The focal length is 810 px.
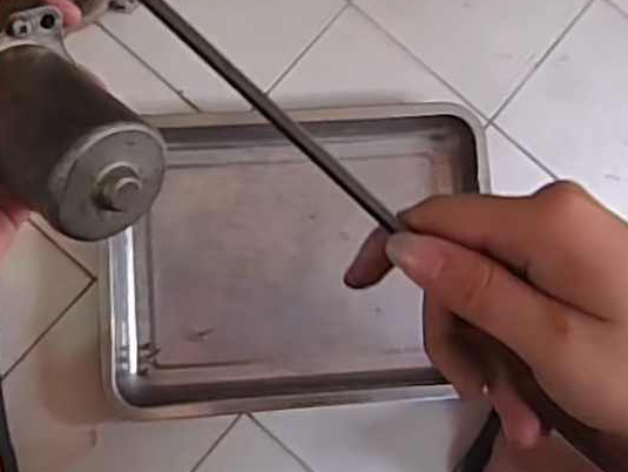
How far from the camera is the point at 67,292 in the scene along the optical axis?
0.803m

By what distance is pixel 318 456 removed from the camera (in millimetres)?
814

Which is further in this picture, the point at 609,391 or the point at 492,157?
the point at 492,157

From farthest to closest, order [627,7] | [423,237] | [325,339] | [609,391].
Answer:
[627,7] → [325,339] → [423,237] → [609,391]

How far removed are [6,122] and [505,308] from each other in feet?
0.612

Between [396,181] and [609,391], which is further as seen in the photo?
[396,181]

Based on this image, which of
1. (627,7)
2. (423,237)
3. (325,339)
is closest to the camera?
(423,237)

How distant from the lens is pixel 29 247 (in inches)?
31.24

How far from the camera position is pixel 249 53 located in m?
0.842

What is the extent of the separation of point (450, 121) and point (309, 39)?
17.4 cm

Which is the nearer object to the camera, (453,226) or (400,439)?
(453,226)

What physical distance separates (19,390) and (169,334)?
15.2 centimetres

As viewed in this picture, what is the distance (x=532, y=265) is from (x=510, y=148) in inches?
22.65

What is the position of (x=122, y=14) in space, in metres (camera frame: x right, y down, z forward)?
(-0.196, -0.227, 0.816)

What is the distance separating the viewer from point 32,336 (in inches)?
31.33

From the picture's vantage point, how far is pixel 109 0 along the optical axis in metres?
0.807

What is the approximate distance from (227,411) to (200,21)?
40.1 centimetres

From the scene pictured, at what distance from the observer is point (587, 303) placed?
0.266 metres

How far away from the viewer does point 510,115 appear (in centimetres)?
87.5

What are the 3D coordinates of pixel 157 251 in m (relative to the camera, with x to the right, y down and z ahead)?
(-0.158, 0.016, 0.814)

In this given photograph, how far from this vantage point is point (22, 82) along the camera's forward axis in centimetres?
28.5

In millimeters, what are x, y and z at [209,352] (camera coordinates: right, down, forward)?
(-104, 116, 812)

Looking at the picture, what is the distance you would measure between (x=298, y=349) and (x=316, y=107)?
250 millimetres
